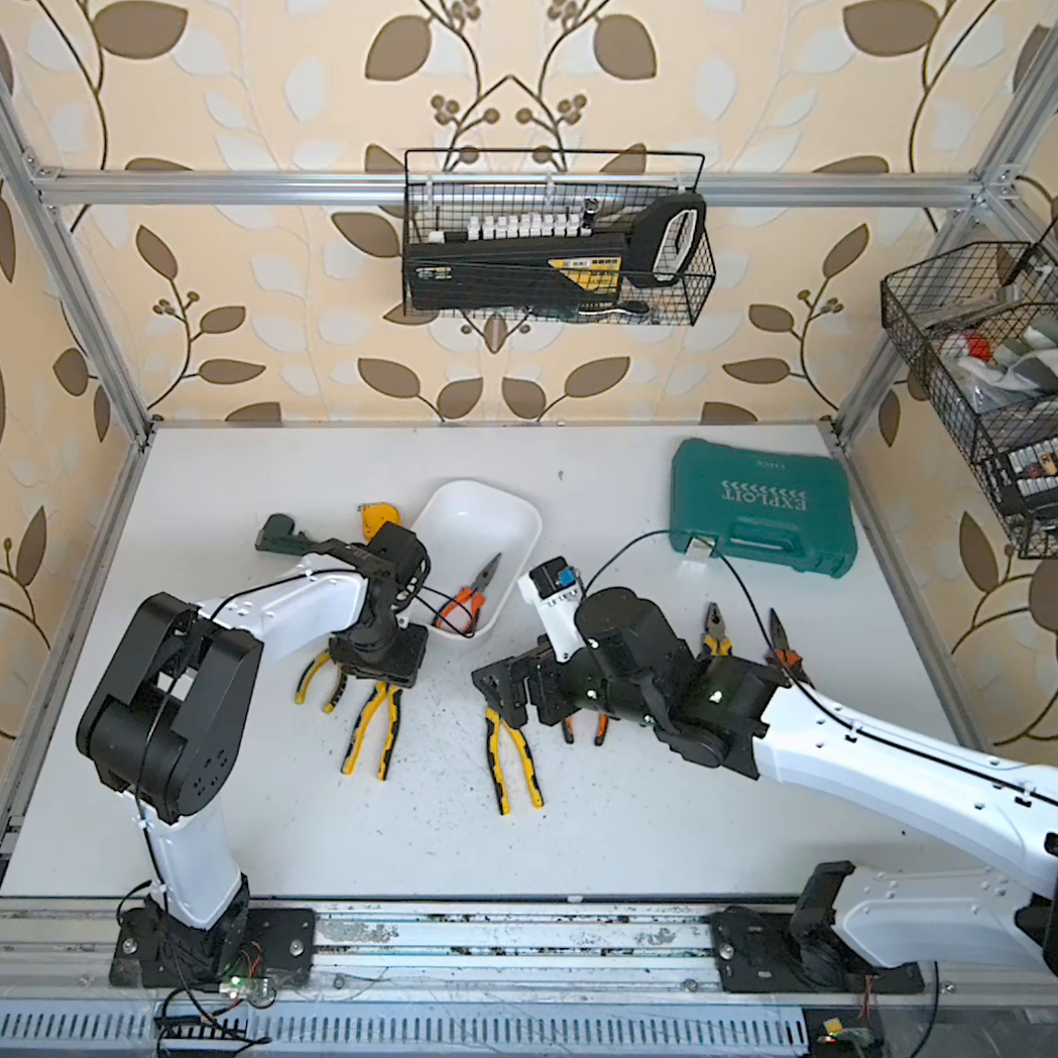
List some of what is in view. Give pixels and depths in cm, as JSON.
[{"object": "black yellow tool in basket", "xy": [605, 255], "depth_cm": 82.2}, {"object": "aluminium frame post", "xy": [144, 418], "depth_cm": 125.1}]
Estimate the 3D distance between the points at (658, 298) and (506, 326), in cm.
25.2
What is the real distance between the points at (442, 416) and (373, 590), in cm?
60.9
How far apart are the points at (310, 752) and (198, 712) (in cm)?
43.7
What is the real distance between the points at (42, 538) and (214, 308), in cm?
40.3
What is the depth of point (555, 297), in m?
0.87
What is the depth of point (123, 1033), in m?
0.71
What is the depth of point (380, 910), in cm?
78.4
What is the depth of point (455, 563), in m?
1.09
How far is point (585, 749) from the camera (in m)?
0.89
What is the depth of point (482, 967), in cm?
74.8
